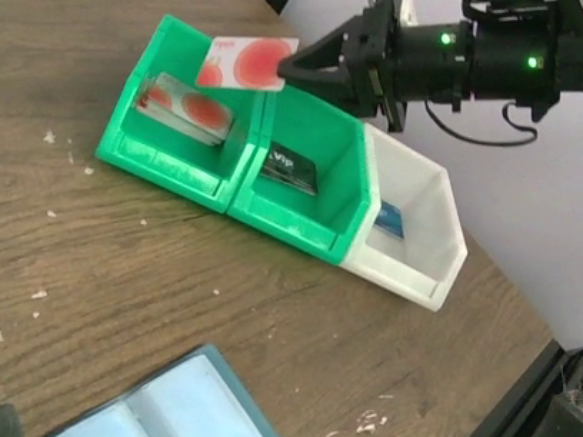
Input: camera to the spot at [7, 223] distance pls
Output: Approximately 16 in
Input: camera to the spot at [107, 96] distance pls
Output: Approximately 22 in
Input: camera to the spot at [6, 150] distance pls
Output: Approximately 18 in
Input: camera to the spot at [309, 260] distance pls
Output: Approximately 22 in
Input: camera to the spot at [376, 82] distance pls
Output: Approximately 16 in
